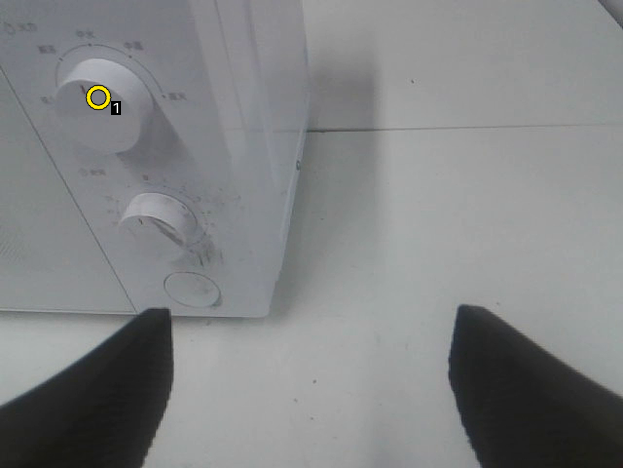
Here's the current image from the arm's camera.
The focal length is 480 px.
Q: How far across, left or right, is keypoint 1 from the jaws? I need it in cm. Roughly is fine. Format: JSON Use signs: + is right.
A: {"right_cm": -9}
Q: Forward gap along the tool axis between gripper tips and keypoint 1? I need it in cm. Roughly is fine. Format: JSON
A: {"answer_cm": 11}
